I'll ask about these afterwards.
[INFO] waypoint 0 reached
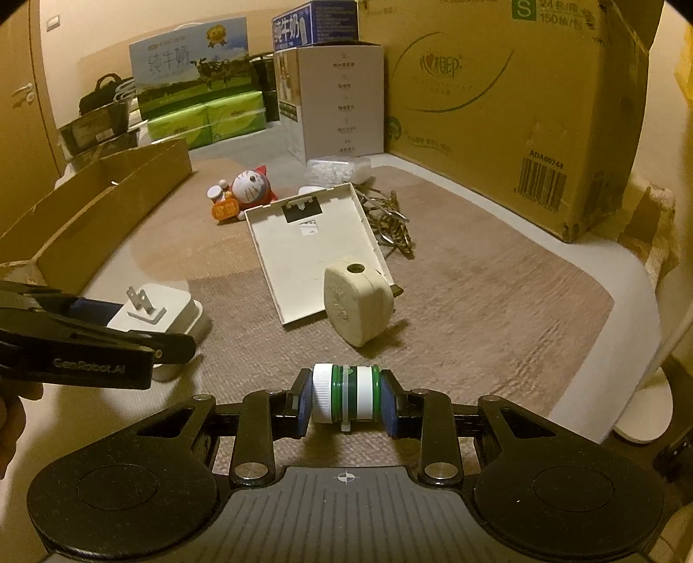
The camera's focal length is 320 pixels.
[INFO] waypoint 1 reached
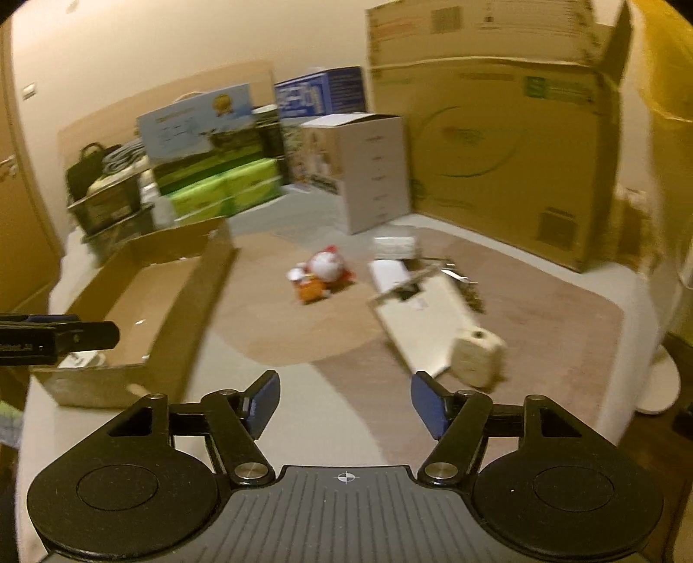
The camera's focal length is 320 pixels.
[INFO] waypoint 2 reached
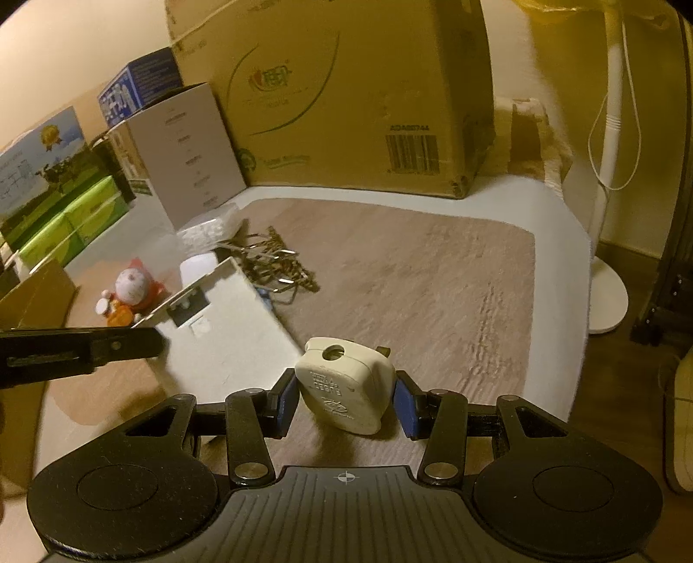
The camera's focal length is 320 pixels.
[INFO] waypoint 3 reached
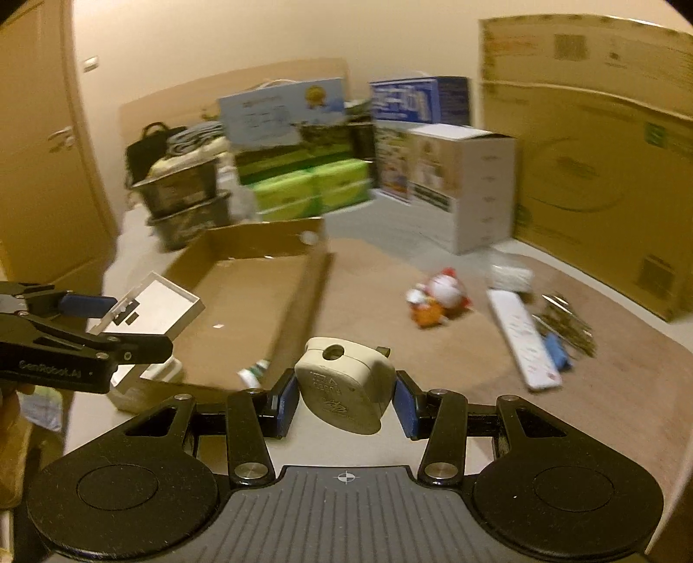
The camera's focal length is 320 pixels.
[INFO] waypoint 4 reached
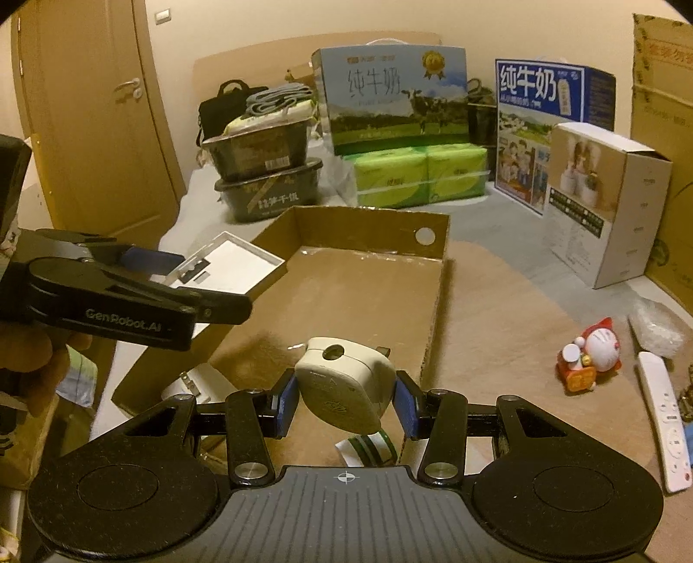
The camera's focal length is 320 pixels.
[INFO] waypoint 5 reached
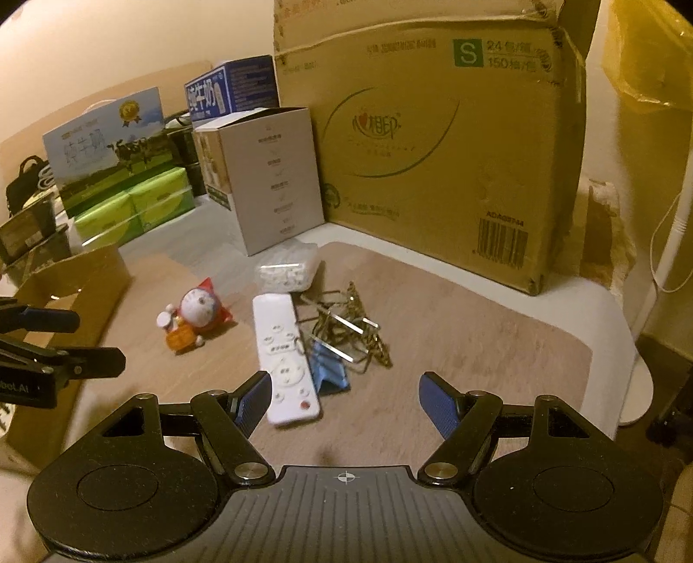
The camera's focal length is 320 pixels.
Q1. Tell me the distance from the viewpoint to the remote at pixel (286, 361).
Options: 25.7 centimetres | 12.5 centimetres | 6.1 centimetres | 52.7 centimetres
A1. 25.7 centimetres

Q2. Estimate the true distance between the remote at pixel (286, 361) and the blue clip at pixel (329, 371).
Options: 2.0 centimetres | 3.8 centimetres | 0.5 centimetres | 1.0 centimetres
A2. 3.8 centimetres

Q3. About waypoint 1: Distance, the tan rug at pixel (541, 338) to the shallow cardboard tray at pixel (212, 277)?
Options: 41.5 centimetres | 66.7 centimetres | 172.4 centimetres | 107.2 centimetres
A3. 41.5 centimetres

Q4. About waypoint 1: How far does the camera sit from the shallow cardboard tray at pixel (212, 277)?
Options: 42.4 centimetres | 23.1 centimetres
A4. 42.4 centimetres

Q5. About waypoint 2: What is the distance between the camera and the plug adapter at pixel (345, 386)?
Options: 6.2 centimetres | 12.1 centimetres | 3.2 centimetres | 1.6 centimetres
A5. 12.1 centimetres

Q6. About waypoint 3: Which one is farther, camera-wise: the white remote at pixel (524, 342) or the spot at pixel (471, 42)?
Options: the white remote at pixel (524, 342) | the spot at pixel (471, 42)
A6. the spot at pixel (471, 42)

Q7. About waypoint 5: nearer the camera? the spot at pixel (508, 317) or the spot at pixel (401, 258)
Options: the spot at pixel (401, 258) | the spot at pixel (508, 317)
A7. the spot at pixel (508, 317)

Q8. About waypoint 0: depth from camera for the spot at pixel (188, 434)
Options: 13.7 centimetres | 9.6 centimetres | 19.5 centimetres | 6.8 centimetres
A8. 6.8 centimetres

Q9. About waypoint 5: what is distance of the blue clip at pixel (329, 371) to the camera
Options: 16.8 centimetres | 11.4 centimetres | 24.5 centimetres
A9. 24.5 centimetres

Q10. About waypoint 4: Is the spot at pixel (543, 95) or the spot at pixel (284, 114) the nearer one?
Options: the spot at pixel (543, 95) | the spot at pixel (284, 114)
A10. the spot at pixel (543, 95)

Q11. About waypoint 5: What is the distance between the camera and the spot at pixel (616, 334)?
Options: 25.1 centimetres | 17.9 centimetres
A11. 25.1 centimetres

